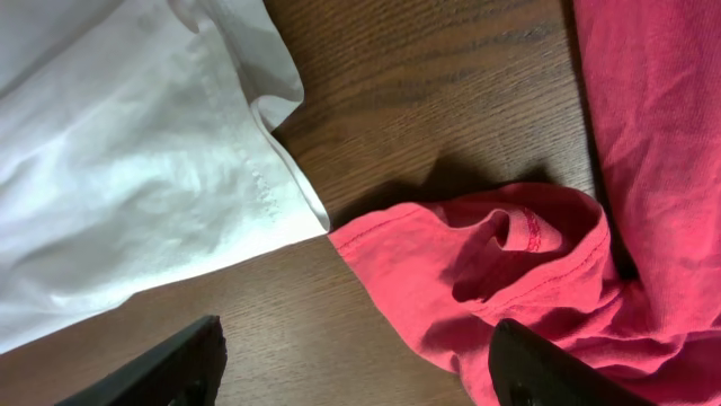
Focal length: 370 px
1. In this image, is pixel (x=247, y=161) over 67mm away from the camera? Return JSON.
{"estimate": true}
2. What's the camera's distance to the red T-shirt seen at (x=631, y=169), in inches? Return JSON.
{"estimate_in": 5.8}
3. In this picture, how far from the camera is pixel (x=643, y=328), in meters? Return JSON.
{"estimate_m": 0.169}
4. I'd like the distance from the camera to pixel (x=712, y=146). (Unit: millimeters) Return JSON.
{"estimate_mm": 129}
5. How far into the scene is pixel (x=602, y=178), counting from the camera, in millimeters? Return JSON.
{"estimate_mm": 163}
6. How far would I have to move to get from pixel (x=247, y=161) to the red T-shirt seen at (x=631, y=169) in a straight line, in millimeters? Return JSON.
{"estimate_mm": 161}
